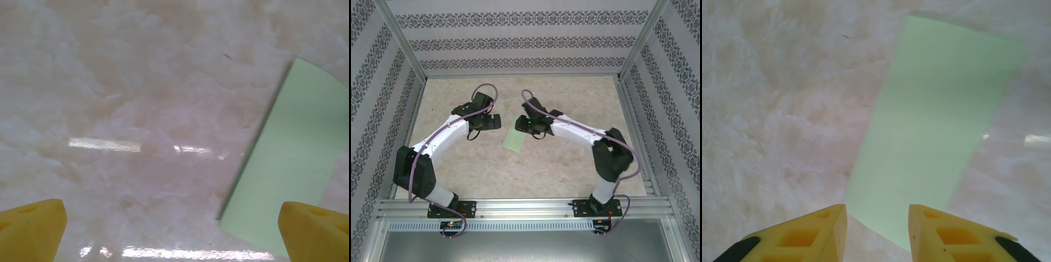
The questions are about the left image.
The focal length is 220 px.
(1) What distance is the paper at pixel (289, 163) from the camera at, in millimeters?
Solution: approx. 229 mm
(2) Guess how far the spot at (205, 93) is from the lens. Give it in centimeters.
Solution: approx. 22.1 cm
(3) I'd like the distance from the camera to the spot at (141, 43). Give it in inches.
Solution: approx. 8.5 in
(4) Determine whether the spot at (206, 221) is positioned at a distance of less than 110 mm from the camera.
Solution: no
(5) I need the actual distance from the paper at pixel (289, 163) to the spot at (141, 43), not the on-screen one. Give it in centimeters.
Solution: approx. 20.0 cm
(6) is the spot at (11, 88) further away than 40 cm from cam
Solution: no
